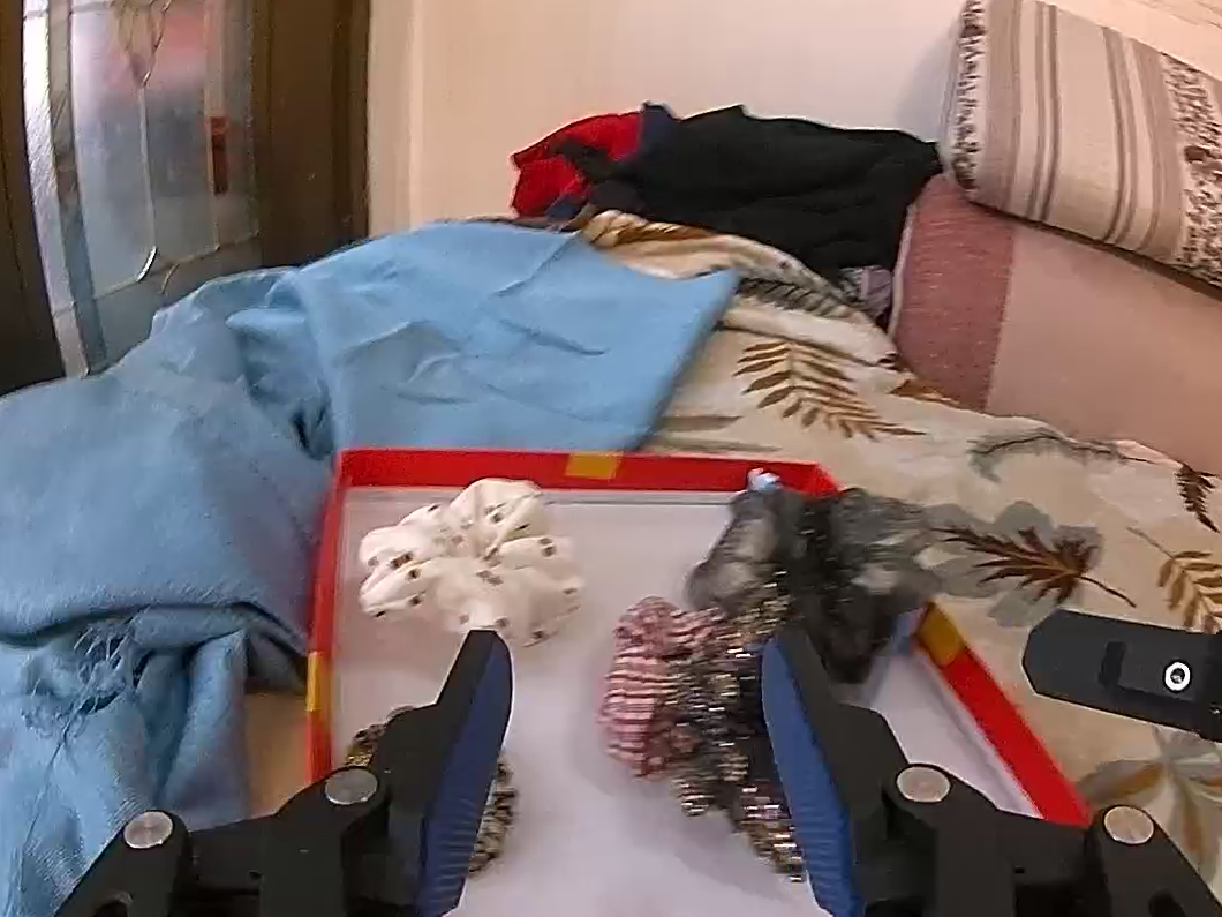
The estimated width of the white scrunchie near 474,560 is 3.3 inches.
